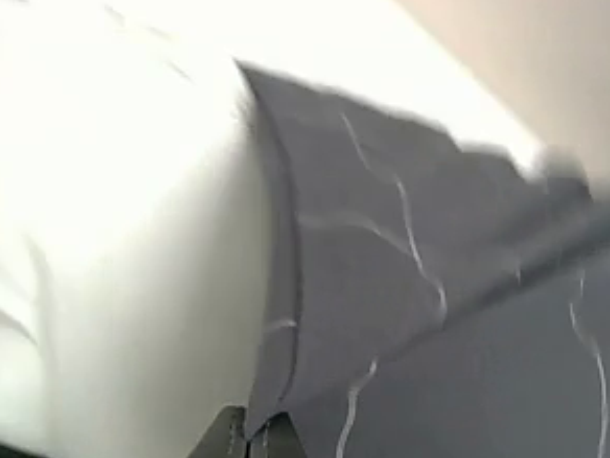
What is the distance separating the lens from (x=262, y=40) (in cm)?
65.7

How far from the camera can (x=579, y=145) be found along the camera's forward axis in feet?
2.15

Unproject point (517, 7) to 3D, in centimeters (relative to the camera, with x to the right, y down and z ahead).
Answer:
(15.6, -16.2, 63.3)

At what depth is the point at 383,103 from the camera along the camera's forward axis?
2.154 ft

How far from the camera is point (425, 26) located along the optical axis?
0.71 meters

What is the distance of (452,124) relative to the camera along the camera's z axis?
2.179 ft

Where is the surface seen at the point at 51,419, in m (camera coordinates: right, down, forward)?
(-0.076, 0.057, 0.242)

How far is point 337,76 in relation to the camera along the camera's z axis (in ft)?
2.16

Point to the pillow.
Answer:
(115, 249)

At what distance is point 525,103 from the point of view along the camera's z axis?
675 mm

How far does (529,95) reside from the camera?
26.30 inches
